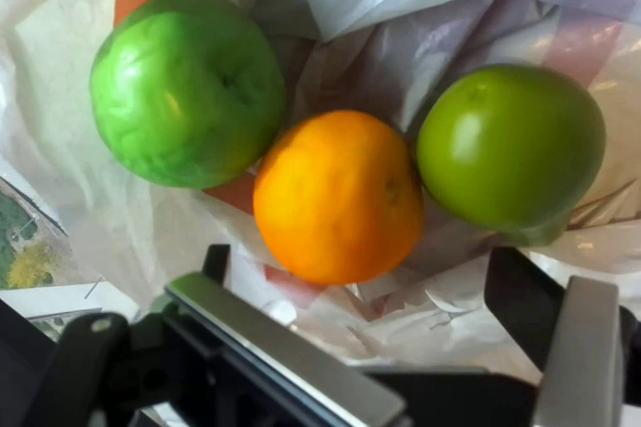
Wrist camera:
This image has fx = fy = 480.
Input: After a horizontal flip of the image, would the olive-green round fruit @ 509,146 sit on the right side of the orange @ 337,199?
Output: No.
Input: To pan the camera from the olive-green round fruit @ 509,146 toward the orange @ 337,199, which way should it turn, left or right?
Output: Left.
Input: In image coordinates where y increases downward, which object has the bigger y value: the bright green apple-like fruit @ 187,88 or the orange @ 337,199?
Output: The orange.
